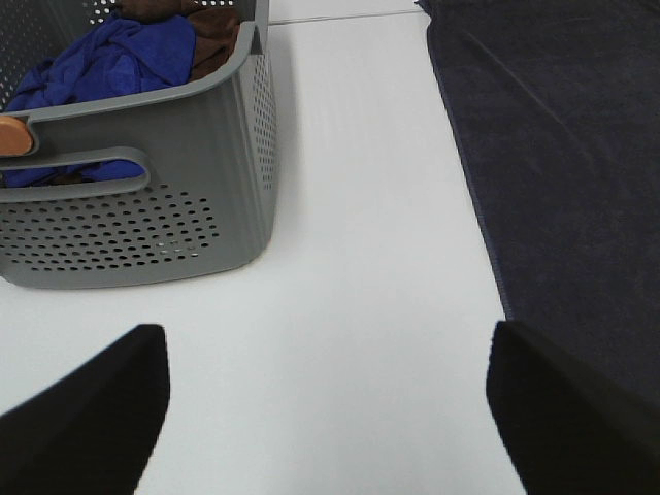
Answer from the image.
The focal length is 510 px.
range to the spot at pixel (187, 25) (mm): 580
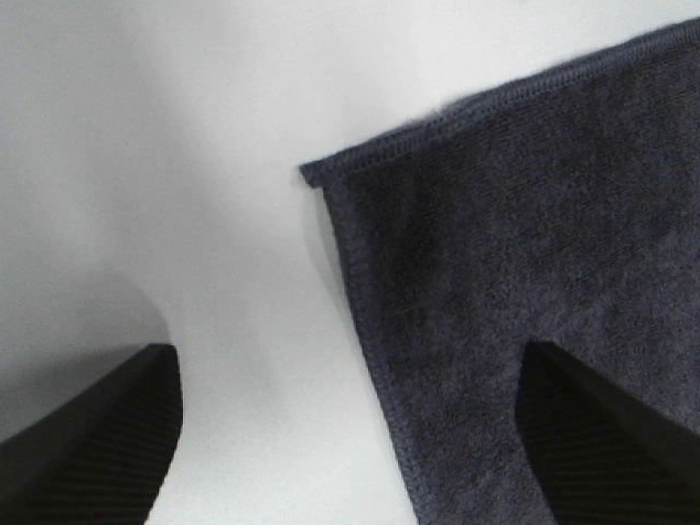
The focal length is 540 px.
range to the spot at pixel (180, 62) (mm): 116
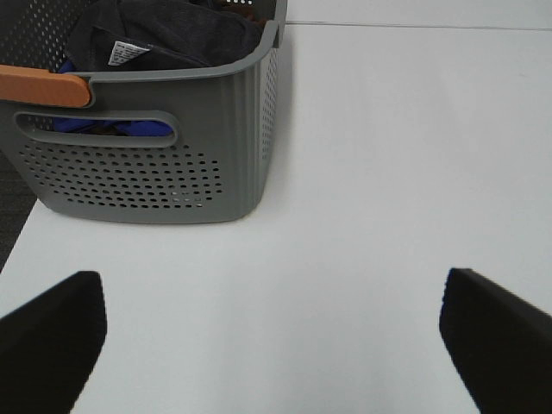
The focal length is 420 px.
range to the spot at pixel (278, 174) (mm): 486
